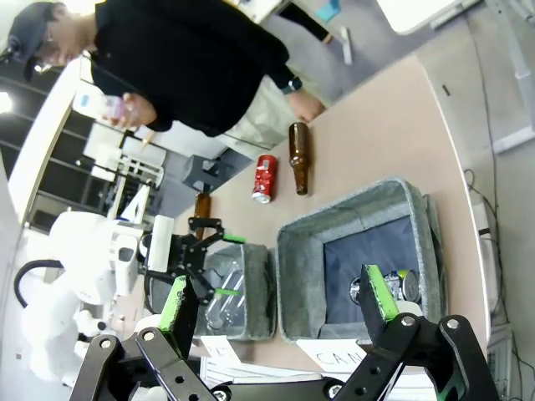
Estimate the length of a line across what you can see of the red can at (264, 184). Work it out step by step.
Actual size ≈ 13.0 cm
Endpoints: (262, 202), (268, 155)
Apparent size = √((268 − 262)² + (202 − 155)²) = 47 px
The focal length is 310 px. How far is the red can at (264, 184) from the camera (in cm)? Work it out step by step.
Depth = focal length × actual size / apparent size = 310 × 13.0 / 47 = 85.7 cm
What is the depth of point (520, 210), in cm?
95.4
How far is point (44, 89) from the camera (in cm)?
446.5
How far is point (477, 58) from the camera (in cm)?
121.0
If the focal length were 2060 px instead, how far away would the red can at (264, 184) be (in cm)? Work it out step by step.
Depth = focal length × actual size / apparent size = 2060 × 13.0 / 47 = 569.8 cm
